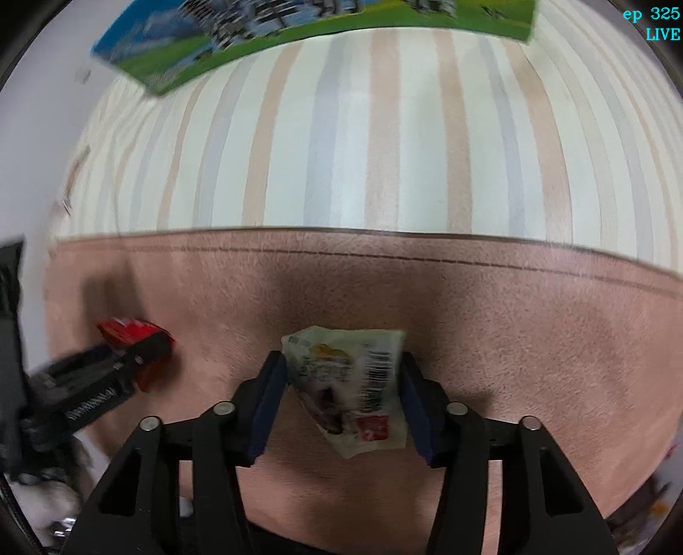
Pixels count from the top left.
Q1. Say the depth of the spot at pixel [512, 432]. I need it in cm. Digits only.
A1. 6.5

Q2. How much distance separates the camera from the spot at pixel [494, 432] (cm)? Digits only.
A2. 6.7

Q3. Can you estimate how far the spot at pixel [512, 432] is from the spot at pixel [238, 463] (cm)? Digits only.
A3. 8.9

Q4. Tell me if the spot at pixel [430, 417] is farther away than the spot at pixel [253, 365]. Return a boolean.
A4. false

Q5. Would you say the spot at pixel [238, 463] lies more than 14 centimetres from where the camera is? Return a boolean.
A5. false

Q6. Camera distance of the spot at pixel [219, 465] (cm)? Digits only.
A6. 5.1

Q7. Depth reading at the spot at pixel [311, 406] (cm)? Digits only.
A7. 11.7

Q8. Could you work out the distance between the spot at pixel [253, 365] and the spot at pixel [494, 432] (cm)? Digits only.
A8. 12.4

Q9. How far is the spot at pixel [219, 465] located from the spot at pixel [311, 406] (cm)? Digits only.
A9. 6.9

